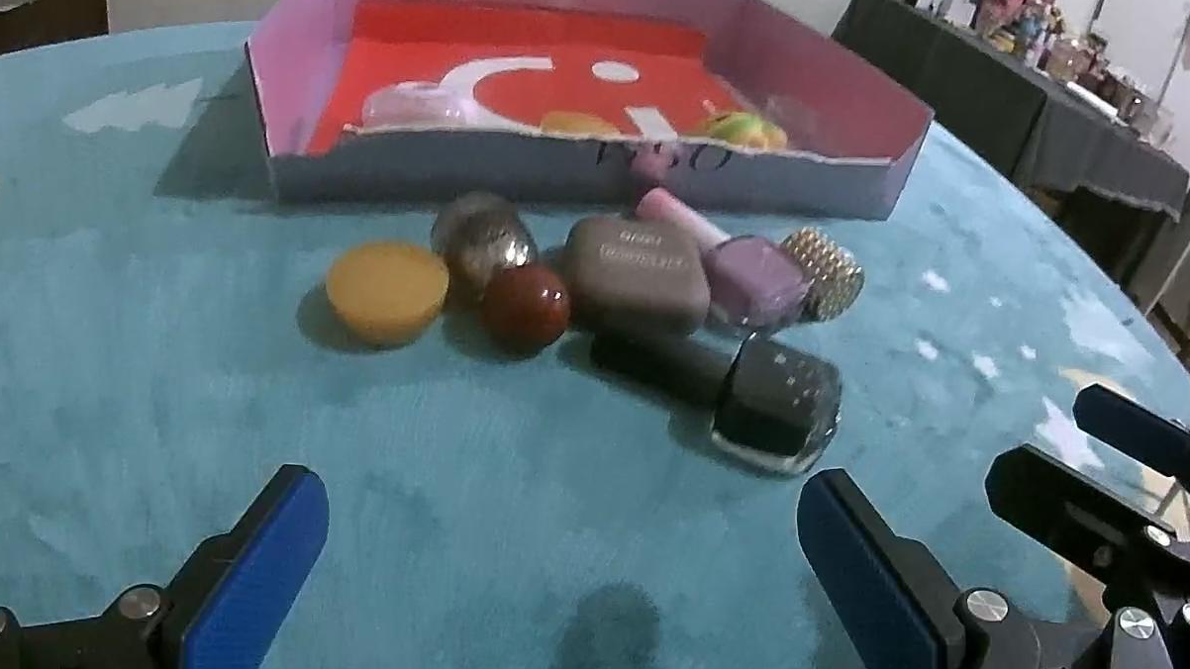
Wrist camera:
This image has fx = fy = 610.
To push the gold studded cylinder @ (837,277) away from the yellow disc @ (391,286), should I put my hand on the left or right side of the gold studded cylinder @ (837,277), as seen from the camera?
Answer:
left
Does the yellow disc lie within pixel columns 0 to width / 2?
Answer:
yes
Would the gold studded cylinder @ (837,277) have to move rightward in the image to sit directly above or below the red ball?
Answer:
no
